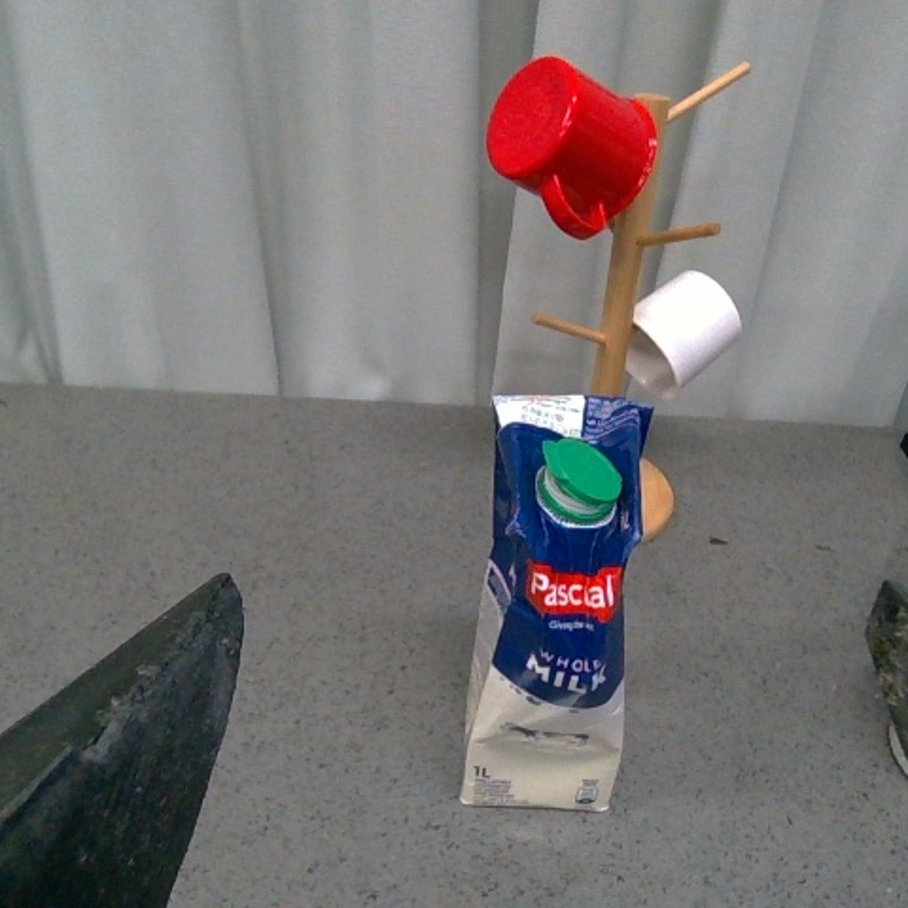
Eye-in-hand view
[INFO] sideways and up-down gripper shift to the cup at 568,140: 36 millimetres right, 21 millimetres up
[INFO] the cup at 568,140 forward separation from the fingertips along the gripper's axis: 339 millimetres
